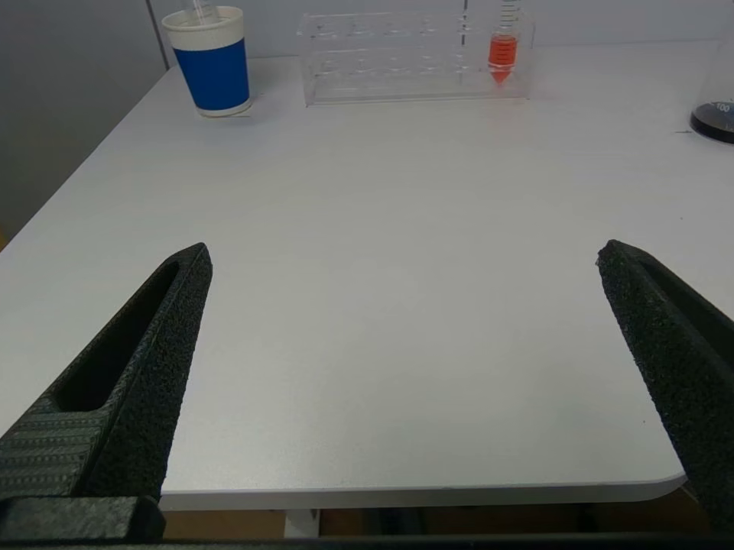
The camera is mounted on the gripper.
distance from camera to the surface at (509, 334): 28.1 centimetres
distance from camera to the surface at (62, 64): 72.2 centimetres
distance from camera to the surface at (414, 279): 32.0 centimetres
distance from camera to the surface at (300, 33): 60.3 centimetres
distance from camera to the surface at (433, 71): 53.8 centimetres
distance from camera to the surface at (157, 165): 45.5 centimetres
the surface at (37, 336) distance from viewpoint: 30.1 centimetres
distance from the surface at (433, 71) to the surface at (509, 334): 36.4 centimetres
